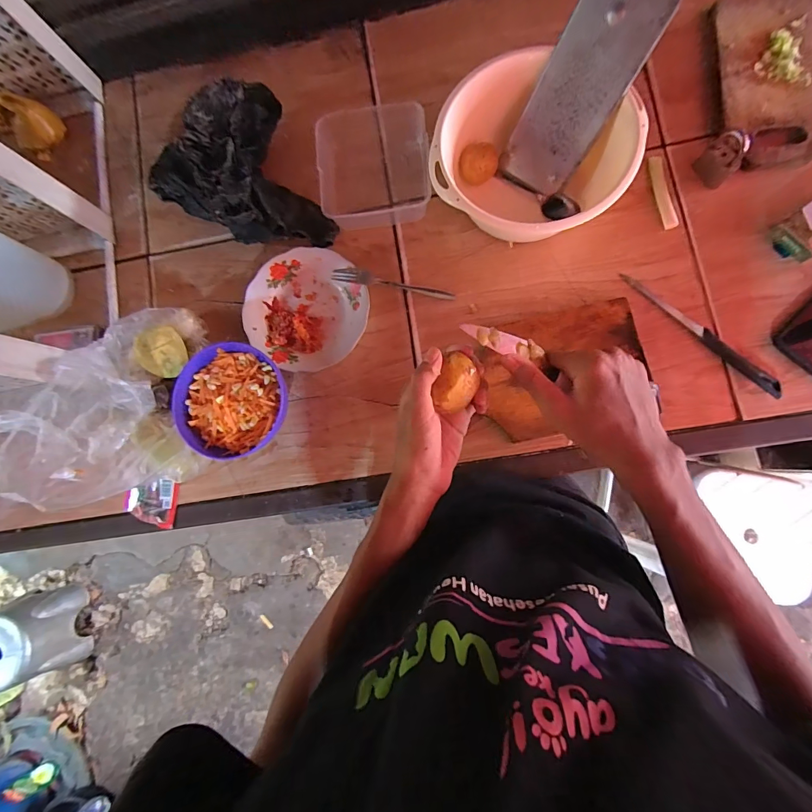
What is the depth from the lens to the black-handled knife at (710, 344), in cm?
51.3
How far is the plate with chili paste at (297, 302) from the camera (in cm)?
57.7
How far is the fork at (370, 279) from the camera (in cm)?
57.5
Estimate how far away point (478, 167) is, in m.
0.542
